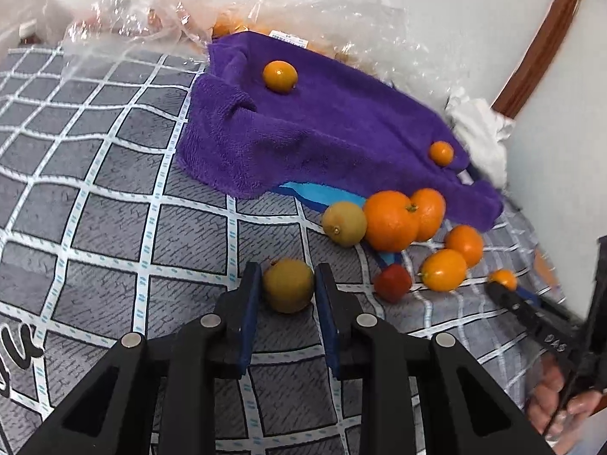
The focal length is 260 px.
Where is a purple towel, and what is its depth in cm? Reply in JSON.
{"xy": [347, 131], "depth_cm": 25.2}
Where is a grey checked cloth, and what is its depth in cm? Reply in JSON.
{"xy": [80, 239], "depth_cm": 9.6}
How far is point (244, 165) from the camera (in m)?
0.144
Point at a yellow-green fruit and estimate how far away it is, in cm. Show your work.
Position in the image: (287, 280)
Opposite edges: (288, 258), (288, 313)
Span in pixels = 313 - 258 = 55 px
Real span ≈ 2.5 cm
Depth = focal length * real span / span in pixels = 260 * 2.5 / 55 = 11.8 cm
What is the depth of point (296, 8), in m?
0.334
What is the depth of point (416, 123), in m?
0.358
